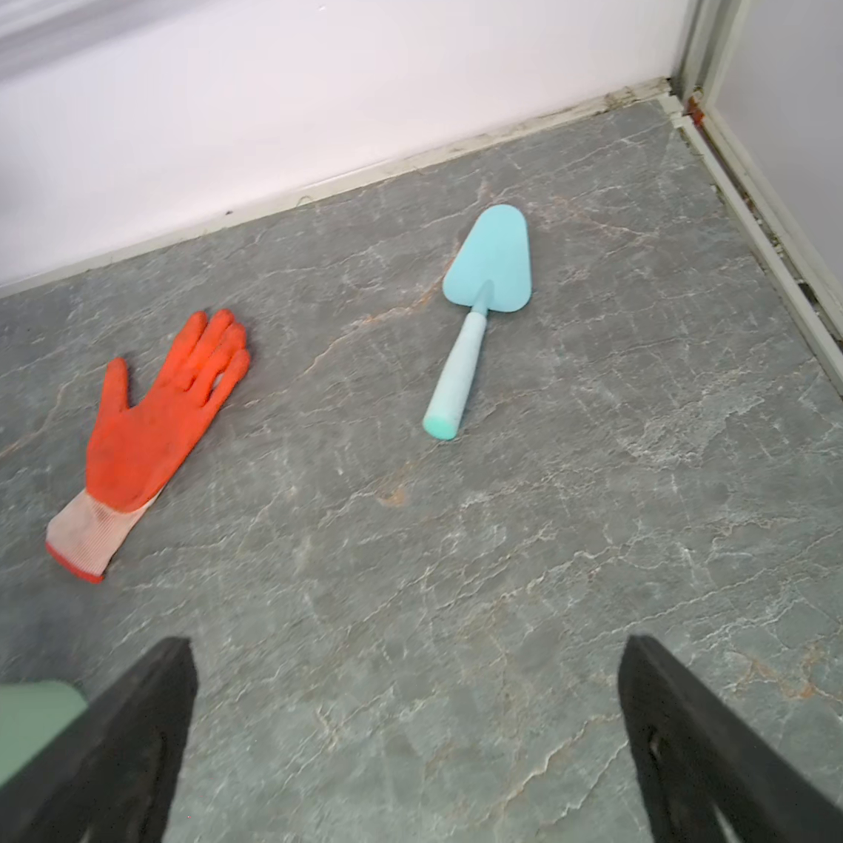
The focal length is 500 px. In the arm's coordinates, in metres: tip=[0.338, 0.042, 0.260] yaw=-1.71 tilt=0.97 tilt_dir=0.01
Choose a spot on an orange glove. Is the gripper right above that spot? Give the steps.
Orange glove: pixel (143, 440)
Going straight down, the gripper lands at: (485, 671)
Offset right in the picture ≈ -0.273 m
Offset up in the picture ≈ 0.158 m
Picture right, in the arm's axes = (cos(yaw), sin(yaw)) = (cos(-1.71), sin(-1.71)) = (-0.139, -0.990)
Picture up, in the arm's axes = (-sin(yaw), cos(yaw)) = (0.990, -0.139)
Move = offset right × picture right + offset up × picture up = -0.273 × (-0.139, -0.990) + 0.158 × (0.990, -0.139) = (0.194, 0.248) m
Goal = tip + move = (0.338, 0.042) + (0.194, 0.248) = (0.532, 0.290) m
Length of the move = √(0.194² + 0.248²) = 0.315 m
Lined up (within 0.02 m)? 0.315 ≥ 0.02, so no
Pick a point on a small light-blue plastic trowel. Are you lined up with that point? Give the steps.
Small light-blue plastic trowel: pixel (489, 274)
Going straight down, the gripper lands at: (485, 671)
Offset right in the picture ≈ 0.024 m
Offset up in the picture ≈ 0.272 m
Picture right, in the arm's axes = (cos(yaw), sin(yaw)) = (cos(-1.71), sin(-1.71)) = (-0.139, -0.990)
Picture up, in the arm's axes = (-sin(yaw), cos(yaw)) = (0.990, -0.139)
Move = offset right × picture right + offset up × picture up = 0.024 × (-0.139, -0.990) + 0.272 × (0.990, -0.139) = (0.266, -0.062) m
Goal = tip + move = (0.338, 0.042) + (0.266, -0.062) = (0.604, -0.020) m
Length of the move = √(0.266² + (-0.062)²) = 0.273 m
Lined up (within 0.02 m)? 0.273 ≥ 0.02, so no
